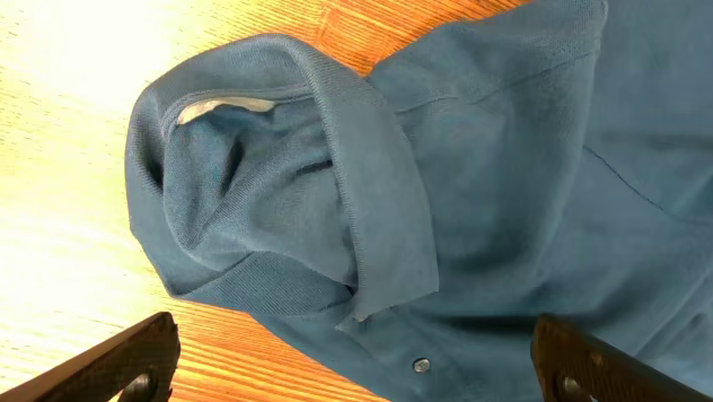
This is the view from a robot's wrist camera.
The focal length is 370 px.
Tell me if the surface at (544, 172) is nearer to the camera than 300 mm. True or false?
true

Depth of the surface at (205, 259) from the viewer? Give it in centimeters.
The surface at (205, 259) sits about 19.9 cm away.

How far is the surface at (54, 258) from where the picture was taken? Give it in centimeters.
Around 21.0 cm.

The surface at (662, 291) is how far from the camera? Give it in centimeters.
Looks like 25.5 cm.

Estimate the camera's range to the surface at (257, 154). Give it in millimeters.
Looks like 198 mm.

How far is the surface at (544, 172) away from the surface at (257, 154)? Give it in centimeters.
It's about 17.1 cm.

